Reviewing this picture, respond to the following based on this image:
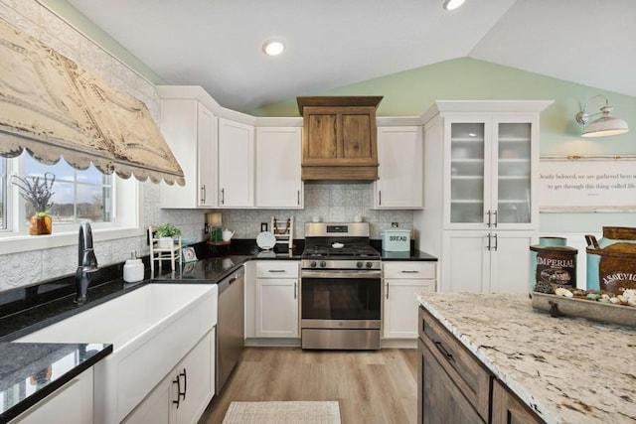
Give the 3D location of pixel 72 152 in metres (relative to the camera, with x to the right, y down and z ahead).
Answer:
(-0.96, -0.23, 1.16)

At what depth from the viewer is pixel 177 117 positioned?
2510 mm

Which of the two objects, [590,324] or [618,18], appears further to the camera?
[618,18]

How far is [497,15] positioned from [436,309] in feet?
9.32

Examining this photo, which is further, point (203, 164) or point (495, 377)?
point (203, 164)

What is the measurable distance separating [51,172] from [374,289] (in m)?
2.54

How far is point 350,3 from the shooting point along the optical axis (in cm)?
211

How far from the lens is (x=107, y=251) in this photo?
195 cm

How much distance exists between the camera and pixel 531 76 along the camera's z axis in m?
3.51

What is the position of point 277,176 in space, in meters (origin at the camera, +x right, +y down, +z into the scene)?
(-0.44, -0.39, 3.22)

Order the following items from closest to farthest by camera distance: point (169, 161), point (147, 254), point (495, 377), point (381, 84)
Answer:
point (495, 377) < point (169, 161) < point (147, 254) < point (381, 84)

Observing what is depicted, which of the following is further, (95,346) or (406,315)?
(406,315)

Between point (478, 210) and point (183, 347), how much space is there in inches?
105

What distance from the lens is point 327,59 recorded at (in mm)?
2811

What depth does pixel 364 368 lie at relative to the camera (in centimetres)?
258

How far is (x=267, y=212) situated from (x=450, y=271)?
6.77 ft

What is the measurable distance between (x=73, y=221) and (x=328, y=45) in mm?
2326

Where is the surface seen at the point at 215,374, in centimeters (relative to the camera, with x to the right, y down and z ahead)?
(-70, 111, 202)

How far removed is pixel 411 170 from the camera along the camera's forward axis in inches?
126

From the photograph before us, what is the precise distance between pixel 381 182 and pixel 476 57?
6.28 feet

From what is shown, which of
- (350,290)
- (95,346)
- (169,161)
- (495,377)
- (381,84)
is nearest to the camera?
(495,377)

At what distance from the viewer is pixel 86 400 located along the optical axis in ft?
3.05

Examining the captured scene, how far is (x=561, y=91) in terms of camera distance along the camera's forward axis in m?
3.48
